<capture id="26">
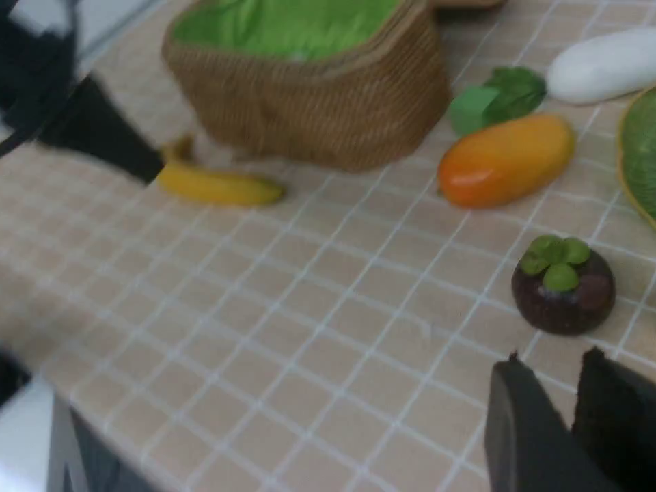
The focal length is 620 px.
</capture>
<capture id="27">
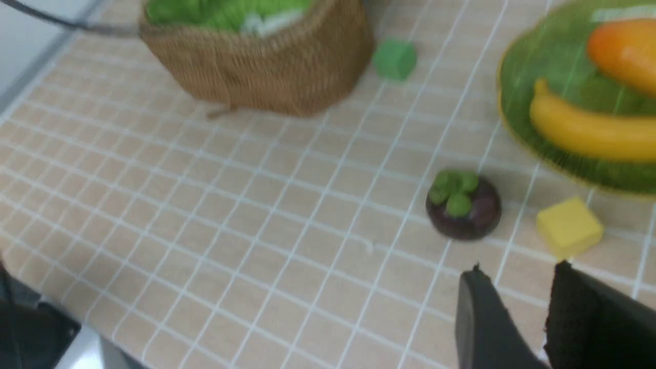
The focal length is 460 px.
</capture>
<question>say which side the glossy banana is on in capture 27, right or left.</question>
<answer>Right</answer>
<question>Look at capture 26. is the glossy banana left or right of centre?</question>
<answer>Left</answer>
